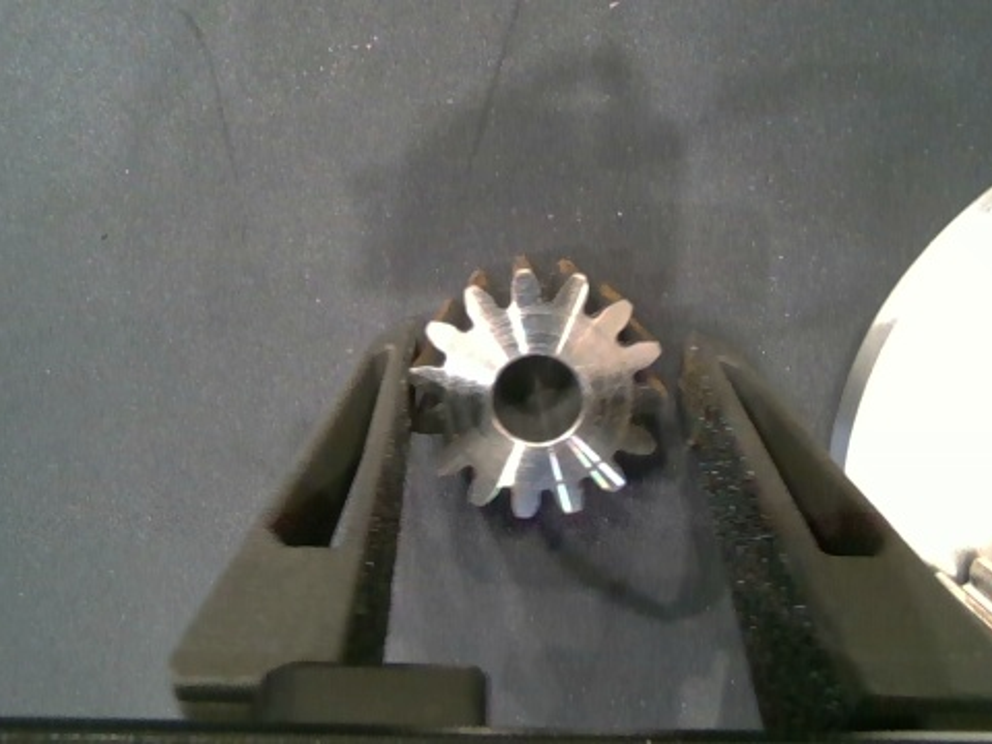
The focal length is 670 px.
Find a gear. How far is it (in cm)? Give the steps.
Position in the image: (532, 379)
Edge pixels: (513, 284), (579, 508)
Size in the image = √((579 - 513)² + (508 - 284)²) = 234 px
Physical size ≈ 4.1 cm
Distance = focal length · physical size / size in the image = 670 · 4.1 / 234 = 11.7 cm
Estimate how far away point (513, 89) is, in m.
0.12
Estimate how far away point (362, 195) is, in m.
0.13
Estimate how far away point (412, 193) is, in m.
0.12
